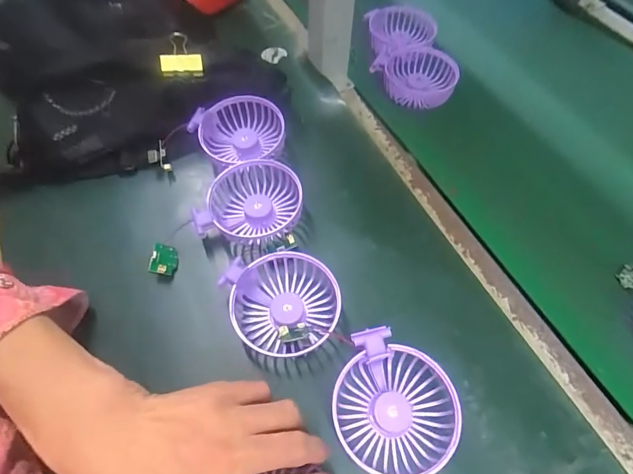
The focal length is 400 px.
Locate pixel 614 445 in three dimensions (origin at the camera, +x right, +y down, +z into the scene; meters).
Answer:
(0.224, 0.157, 0.302)

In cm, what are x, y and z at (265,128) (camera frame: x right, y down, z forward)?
(-5.7, -12.1, 44.3)

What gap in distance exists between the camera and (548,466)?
292 millimetres

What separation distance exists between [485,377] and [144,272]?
0.311m

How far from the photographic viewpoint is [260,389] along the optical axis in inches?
10.72

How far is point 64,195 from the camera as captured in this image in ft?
1.362

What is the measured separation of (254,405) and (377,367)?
0.347ft

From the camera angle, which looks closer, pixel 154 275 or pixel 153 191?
pixel 154 275

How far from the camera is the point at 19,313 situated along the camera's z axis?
0.265 meters

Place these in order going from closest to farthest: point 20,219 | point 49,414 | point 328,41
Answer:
1. point 49,414
2. point 20,219
3. point 328,41

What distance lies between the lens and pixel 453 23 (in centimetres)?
103.9

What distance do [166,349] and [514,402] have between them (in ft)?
0.930

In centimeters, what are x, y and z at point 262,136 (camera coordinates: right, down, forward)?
(-6.0, -11.1, 44.2)

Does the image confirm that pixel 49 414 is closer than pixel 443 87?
Yes

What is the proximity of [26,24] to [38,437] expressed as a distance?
0.477m

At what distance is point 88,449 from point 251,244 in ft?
0.675

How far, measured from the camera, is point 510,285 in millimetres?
367

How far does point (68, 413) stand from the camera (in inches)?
8.96

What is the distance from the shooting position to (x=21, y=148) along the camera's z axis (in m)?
0.402

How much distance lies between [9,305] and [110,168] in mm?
200

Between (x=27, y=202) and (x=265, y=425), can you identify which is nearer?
(x=265, y=425)

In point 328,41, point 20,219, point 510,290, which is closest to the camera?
point 510,290

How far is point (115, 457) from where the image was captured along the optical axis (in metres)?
0.217
